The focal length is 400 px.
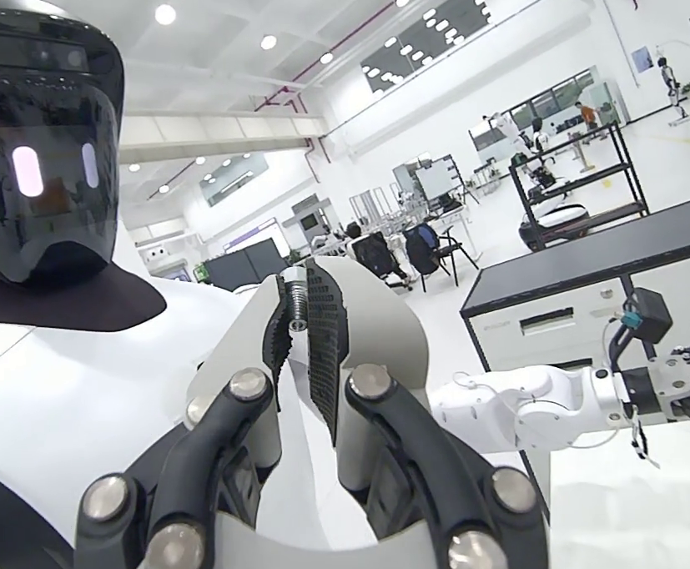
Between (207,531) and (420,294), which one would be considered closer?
(207,531)

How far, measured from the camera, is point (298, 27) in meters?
5.290

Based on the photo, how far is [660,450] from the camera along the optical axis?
24.67 inches

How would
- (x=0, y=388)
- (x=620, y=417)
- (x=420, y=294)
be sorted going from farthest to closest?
(x=420, y=294)
(x=620, y=417)
(x=0, y=388)

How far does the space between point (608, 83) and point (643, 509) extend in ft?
18.378

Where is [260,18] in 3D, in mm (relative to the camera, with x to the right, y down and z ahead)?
(-1071, -3248, 4803)

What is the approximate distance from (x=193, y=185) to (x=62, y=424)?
6550 mm

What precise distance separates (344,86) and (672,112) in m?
4.462

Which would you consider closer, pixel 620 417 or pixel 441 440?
pixel 441 440

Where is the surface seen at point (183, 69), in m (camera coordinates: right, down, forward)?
(-2.063, -2.684, 4.898)

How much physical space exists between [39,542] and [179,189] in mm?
6574

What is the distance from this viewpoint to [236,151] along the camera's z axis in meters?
5.900

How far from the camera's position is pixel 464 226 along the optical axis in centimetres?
507.7

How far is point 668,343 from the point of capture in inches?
31.88

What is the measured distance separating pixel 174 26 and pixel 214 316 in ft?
16.898

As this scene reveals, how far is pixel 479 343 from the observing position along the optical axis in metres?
0.992

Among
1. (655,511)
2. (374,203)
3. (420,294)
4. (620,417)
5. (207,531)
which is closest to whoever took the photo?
(207,531)

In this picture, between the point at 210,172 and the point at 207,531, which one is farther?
the point at 210,172

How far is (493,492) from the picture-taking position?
0.071 meters

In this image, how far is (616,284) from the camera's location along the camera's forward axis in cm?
78.8

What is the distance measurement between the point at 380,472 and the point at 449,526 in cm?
2.6

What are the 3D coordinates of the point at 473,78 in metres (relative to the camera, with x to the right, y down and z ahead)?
(1.702, -2.787, 5.432)

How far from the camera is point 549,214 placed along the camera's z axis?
9.958 feet
